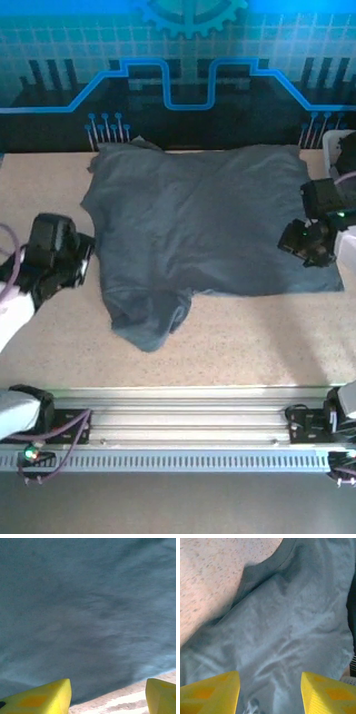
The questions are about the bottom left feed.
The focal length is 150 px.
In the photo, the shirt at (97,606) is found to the left of the gripper.
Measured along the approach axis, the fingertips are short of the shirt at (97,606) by 13.9 cm.
